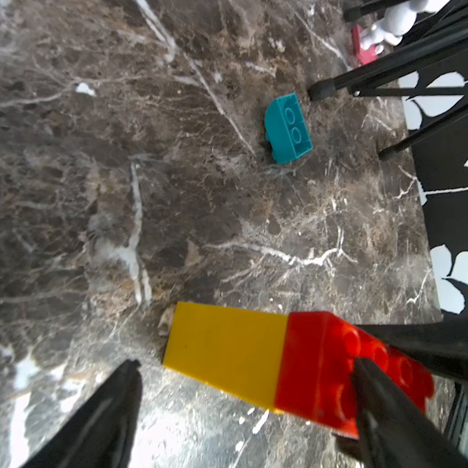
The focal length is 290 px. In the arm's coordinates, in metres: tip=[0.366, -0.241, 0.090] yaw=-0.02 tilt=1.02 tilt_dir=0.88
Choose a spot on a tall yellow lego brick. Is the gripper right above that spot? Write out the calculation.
Tall yellow lego brick: at (223, 343)
Spot straight below the gripper: (135, 343)
Gap right in the image: about 0.019 m
Gap up in the image: about 0.002 m
Image right, in the arm's axes = (cos(yaw), sin(yaw)) = (cos(-0.02), sin(-0.02)) = (1.000, -0.020)
Image up, in the arm's axes = (-sin(yaw), cos(yaw)) = (0.020, 1.000)
Move = gap right * image right + gap up * image up = 0.019 * (1.000, -0.020) + 0.002 * (0.020, 1.000) = (0.019, 0.002) m
Target = tip + move = (0.366, -0.241) + (0.019, 0.002) = (0.385, -0.239) m
Distance to move = sqrt(0.019^2 + 0.002^2) = 0.019 m
Lined up (within 0.02 m)? 0.019 < 0.02, so yes
